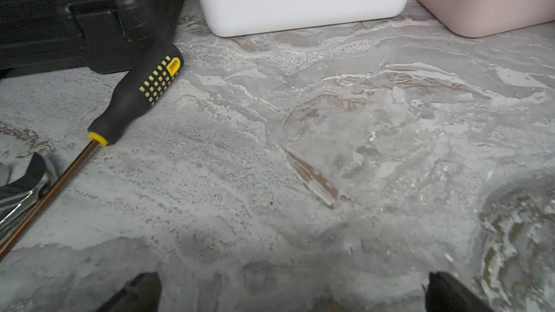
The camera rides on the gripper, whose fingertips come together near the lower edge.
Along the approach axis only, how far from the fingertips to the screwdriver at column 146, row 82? 150 millimetres.
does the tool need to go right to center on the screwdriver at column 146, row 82 No.
